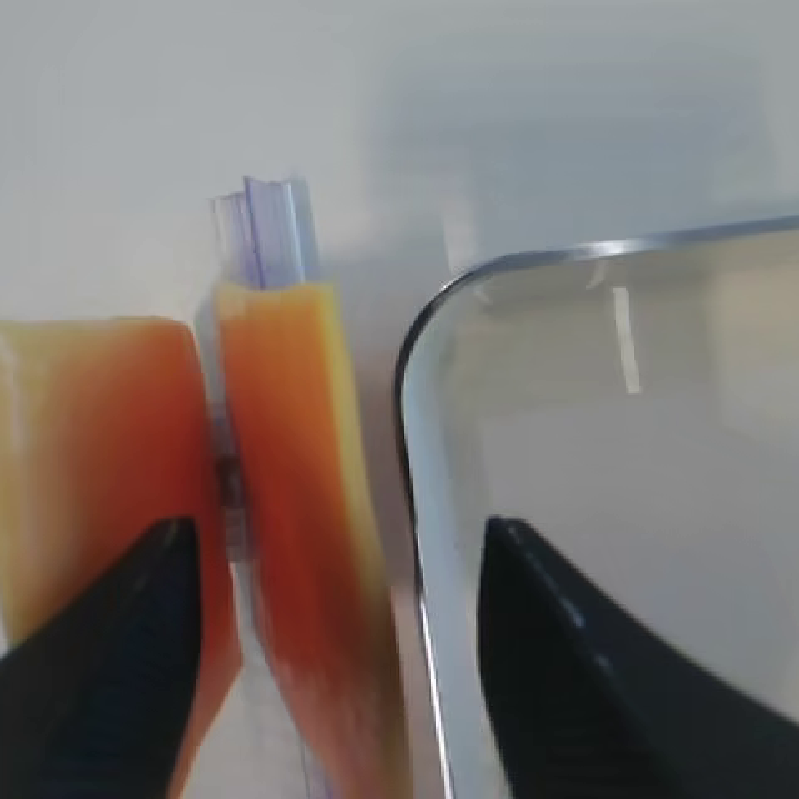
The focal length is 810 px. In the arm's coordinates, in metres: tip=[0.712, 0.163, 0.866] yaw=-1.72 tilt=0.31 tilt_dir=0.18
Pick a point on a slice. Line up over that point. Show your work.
Slice: at (90, 408)
Where the gripper would land: (341, 552)
Offset right in the image ≈ -0.038 m
Offset up in the image ≈ 0.022 m
Image right, in the arm's axes = (cos(yaw), sin(yaw)) = (cos(-1.72), sin(-1.72)) = (-0.149, -0.989)
Image up, in the arm's axes = (-sin(yaw), cos(yaw)) = (0.989, -0.149)
Move = offset right * image right + offset up * image up = -0.038 * (-0.149, -0.989) + 0.022 * (0.989, -0.149) = (0.027, 0.034) m
Goal = tip + move = (0.712, 0.163) + (0.027, 0.034) = (0.739, 0.197) m
Distance to move = sqrt(0.027^2 + 0.034^2) = 0.043 m
Lined up before moving (within 0.02 m)? 0.043 >= 0.02, so no
